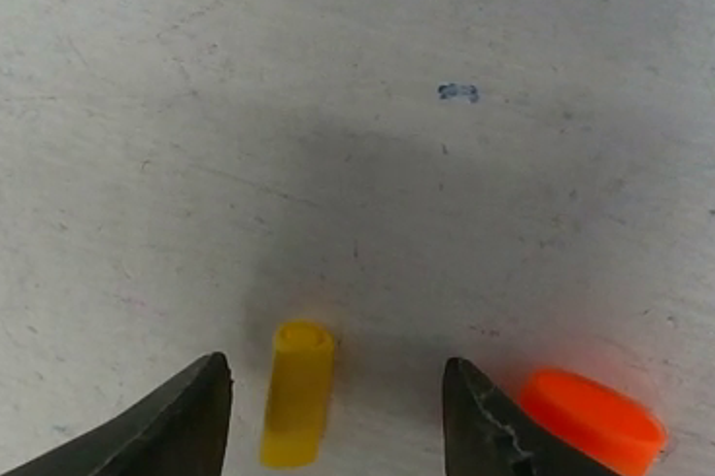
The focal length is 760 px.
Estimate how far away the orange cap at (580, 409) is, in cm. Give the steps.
True size ≈ 2.5 cm
Edges: (528, 378), (655, 454)
Apparent size = √((655 - 528)² + (454 - 378)²) = 148 px
Distance = focal length · true size / apparent size = 760 · 2.5 / 148 = 12.8 cm
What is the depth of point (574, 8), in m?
0.118
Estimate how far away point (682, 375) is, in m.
0.138
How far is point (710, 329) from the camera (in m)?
0.133
